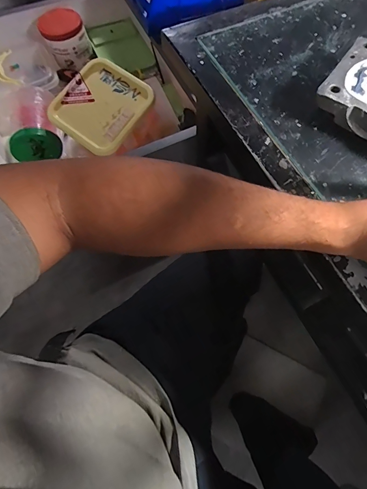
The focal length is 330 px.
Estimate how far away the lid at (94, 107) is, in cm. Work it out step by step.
Edge pixels: (126, 71), (74, 140)
Actual span ≈ 17.4 cm
Apparent span = √((126 - 74)² + (140 - 71)²) = 86 px
Depth = focal length · actual span / apparent span = 330 · 17.4 / 86 = 66.8 cm
